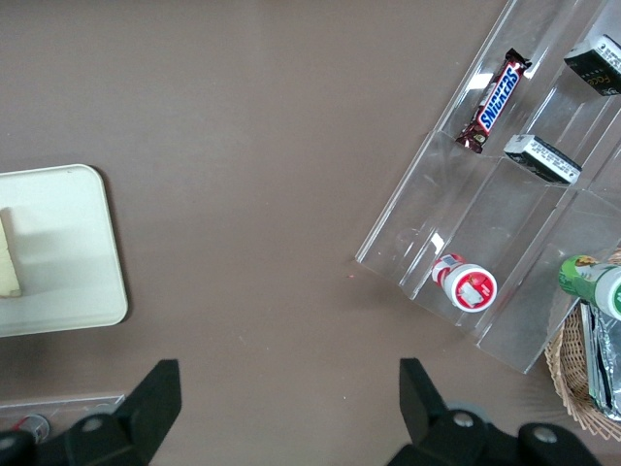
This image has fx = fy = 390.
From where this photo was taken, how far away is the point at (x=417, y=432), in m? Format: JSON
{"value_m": 0.115}
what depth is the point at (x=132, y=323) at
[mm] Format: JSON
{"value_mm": 637}
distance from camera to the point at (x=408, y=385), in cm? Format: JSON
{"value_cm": 12.3}
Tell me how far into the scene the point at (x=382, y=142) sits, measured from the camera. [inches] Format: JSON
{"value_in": 23.3}
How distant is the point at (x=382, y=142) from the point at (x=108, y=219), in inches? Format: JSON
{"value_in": 17.6}
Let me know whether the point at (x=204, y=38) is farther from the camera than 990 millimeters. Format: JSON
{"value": false}
